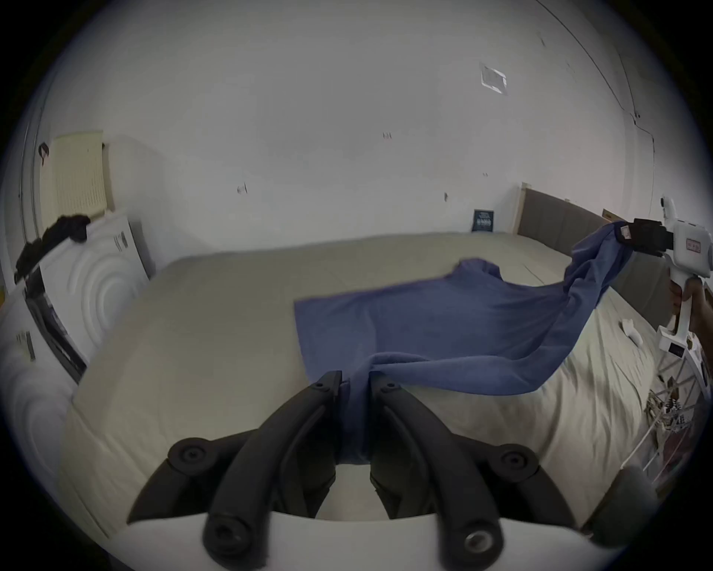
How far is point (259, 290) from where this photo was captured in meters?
0.552

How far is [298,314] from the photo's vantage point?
18.04 inches

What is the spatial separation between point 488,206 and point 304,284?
114.6cm

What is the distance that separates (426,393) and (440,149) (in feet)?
3.410

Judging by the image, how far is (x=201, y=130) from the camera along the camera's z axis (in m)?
0.570

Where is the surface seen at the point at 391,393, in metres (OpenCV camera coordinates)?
(0.016, 0.048, 0.087)

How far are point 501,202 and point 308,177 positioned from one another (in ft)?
3.718

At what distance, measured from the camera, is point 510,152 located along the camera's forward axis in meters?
0.878

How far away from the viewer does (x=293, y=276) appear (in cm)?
61.8

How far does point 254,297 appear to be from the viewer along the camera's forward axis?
52.0 centimetres

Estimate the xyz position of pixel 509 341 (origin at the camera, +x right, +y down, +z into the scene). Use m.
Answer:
(0.316, 0.114, 0.355)

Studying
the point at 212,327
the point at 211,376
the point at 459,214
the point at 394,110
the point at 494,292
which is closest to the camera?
the point at 211,376

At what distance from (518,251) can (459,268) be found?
515mm

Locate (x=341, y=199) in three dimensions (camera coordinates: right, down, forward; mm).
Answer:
(-69, -386, 883)

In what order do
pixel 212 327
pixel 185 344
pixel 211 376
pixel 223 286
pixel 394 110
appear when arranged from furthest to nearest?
pixel 394 110
pixel 223 286
pixel 212 327
pixel 185 344
pixel 211 376

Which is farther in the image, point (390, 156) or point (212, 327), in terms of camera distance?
point (390, 156)

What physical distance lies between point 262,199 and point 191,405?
2.683ft

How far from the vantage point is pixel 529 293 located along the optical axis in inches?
18.95

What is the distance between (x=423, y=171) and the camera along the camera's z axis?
0.884 metres

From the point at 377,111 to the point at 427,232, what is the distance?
2.135 feet

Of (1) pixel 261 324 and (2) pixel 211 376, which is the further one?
(1) pixel 261 324

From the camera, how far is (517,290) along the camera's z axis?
50.3cm

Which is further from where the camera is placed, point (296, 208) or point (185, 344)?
point (296, 208)
